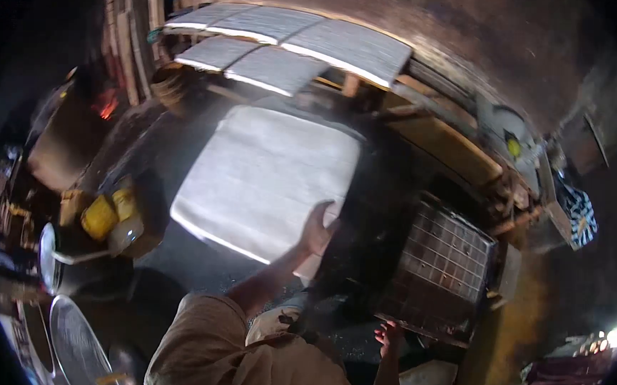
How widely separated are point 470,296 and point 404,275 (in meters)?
0.379

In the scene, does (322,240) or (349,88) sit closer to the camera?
(322,240)

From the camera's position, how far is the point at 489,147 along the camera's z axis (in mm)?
767

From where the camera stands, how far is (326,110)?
1215mm

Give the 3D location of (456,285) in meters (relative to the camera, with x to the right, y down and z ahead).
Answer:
(0.653, 0.409, 0.751)

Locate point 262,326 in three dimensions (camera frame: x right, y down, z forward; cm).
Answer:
(-11.6, 32.8, 46.2)

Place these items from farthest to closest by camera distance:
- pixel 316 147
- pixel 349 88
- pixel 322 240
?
pixel 349 88 > pixel 316 147 > pixel 322 240

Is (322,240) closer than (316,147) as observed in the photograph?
Yes

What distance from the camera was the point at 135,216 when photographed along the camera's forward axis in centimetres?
111.4

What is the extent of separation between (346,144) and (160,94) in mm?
1553

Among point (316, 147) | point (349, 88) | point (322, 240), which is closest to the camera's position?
point (322, 240)

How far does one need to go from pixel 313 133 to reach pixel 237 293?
22.00 inches

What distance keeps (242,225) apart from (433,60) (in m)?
1.277

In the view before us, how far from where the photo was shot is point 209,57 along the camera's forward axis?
46.42 inches

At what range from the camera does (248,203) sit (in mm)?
664

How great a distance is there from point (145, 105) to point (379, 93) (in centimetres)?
227.5

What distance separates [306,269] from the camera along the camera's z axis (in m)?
0.569

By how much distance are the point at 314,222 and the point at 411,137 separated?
1312mm

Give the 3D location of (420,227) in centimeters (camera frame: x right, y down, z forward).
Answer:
(47.0, 14.4, 83.7)

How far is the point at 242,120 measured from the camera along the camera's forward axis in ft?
2.419

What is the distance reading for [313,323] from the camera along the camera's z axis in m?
1.204

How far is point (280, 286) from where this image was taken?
42.7cm
